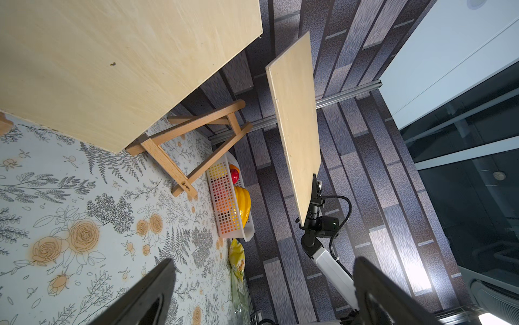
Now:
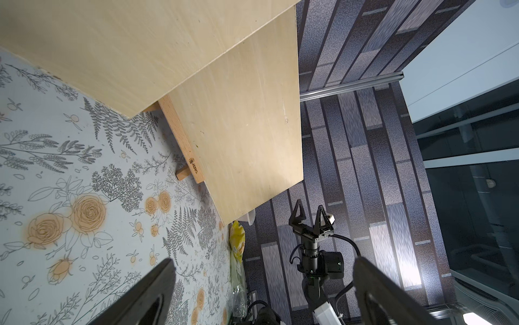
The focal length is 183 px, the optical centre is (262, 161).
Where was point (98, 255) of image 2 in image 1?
[92, 272]
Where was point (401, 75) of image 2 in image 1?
[380, 82]
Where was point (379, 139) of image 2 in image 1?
[367, 145]
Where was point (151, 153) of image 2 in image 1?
[142, 181]
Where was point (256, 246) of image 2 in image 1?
[258, 263]
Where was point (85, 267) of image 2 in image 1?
[80, 282]
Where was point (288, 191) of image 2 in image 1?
[284, 204]
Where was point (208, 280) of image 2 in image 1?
[205, 298]
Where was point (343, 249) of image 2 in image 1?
[346, 258]
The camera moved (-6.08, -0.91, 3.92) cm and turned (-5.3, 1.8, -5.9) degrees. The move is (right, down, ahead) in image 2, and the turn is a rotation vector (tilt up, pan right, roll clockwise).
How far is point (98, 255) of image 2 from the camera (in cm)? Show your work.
Match in image 1: (92, 272)
Lens distortion: small, but non-square pixels can throw off triangulation
Depth by eye ≈ 21.1 cm
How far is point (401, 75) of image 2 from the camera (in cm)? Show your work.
Match in image 1: (380, 82)
Lens distortion: small, but non-square pixels can throw off triangulation
Depth by eye ≈ 89.6 cm
